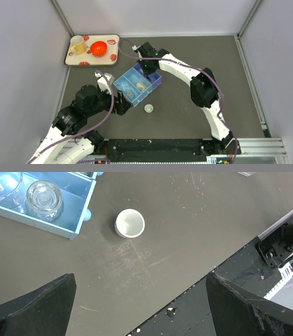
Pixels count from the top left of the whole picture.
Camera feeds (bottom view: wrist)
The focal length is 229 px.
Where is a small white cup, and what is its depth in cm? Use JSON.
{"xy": [129, 223], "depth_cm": 37.6}
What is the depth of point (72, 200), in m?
0.354
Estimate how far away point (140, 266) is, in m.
0.389
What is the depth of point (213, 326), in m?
0.428
